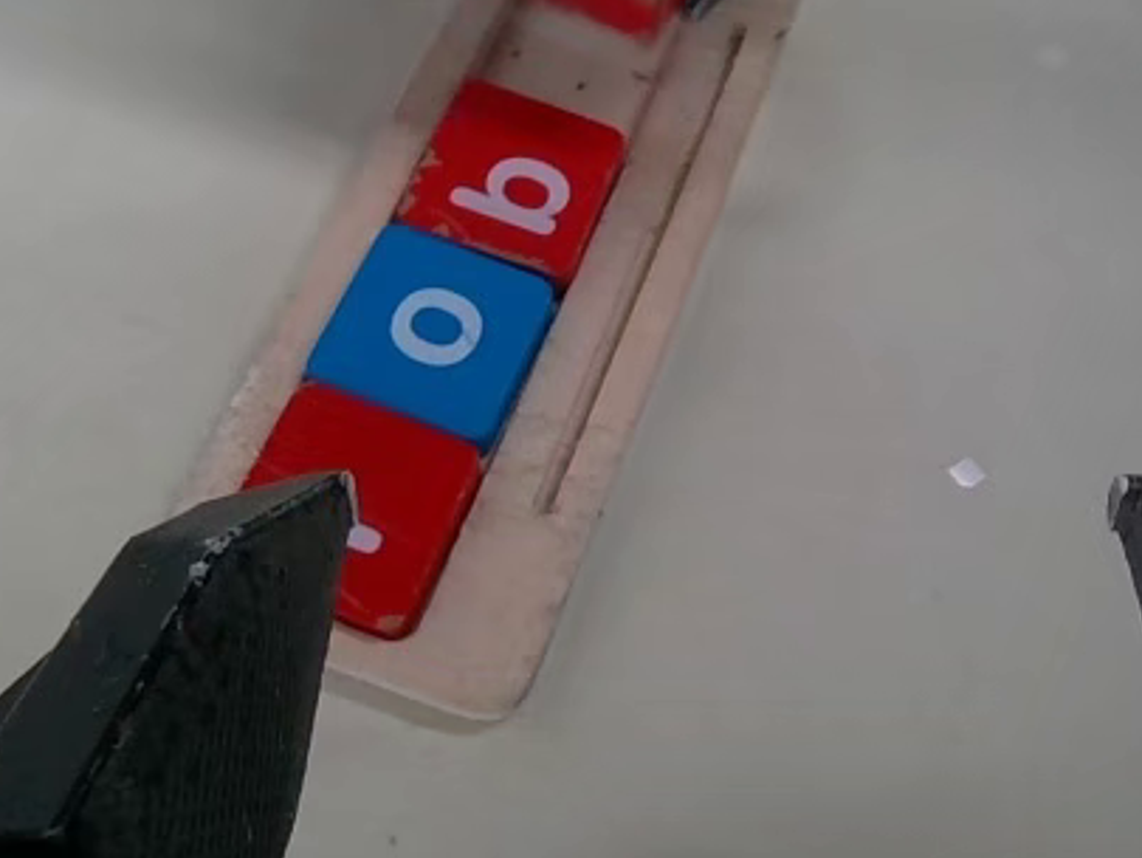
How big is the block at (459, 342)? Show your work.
Real size ~ 3.1 cm
Edges: (344, 294), (527, 370)
Size in pixels = sqrt((527 - 344)**2 + (370 - 294)**2) = 198 px
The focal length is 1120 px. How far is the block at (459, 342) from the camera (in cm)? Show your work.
Depth = focal length * real size / size in pixels = 1120 * 3.1 / 198 = 17.5 cm
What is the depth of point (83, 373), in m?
0.18
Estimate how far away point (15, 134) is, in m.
0.19
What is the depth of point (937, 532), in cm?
18.0
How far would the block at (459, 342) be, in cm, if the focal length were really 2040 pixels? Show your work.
Depth = focal length * real size / size in pixels = 2040 * 3.1 / 198 = 31.9 cm
